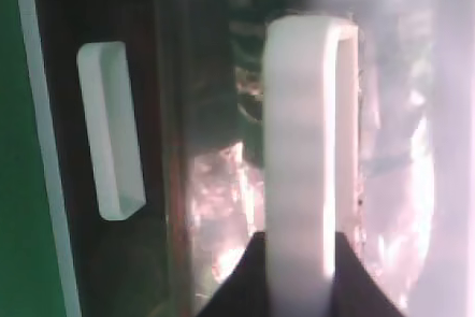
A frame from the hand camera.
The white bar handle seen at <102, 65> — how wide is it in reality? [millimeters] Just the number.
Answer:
28
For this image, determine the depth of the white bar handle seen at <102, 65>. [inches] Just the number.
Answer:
11.7
